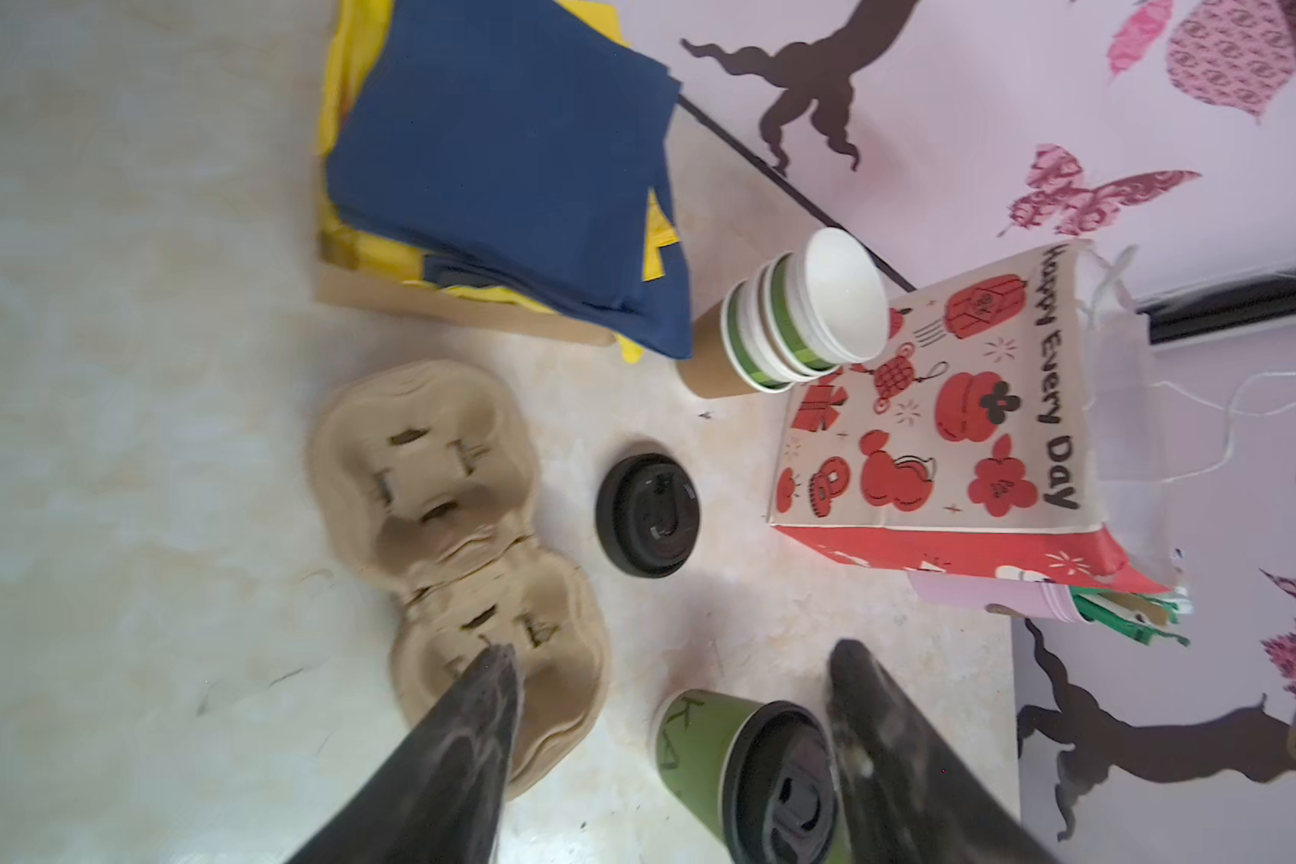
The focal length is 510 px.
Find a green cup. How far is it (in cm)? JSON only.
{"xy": [744, 760], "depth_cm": 29.7}
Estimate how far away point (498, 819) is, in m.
0.090
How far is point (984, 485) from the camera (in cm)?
35.1
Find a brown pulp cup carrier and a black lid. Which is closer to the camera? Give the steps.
Brown pulp cup carrier: at (423, 461), depth ≈ 30.0 cm
Black lid: at (647, 512), depth ≈ 38.3 cm
Depths: 30.0 < 38.3
Answer: brown pulp cup carrier
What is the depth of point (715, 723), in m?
0.335
